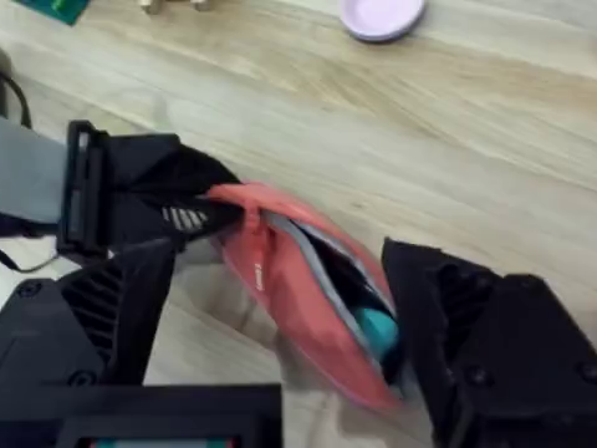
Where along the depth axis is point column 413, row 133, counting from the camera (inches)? around 16.1 in
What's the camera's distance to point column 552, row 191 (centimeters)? around 36.9 cm
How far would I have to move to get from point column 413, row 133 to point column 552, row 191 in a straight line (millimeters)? around 119 mm
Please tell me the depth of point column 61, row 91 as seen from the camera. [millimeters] around 531 mm
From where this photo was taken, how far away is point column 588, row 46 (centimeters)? around 39.0 cm
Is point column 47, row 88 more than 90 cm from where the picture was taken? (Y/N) N
